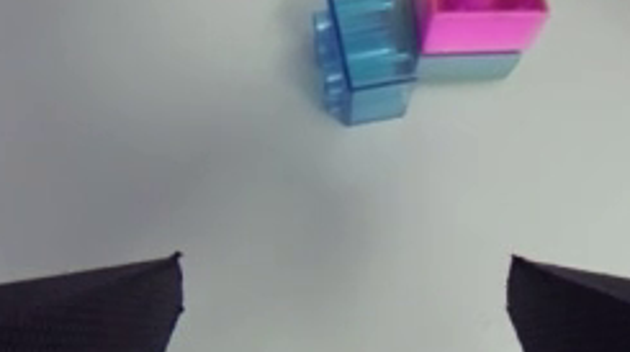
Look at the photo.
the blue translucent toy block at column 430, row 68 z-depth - 171 millimeters
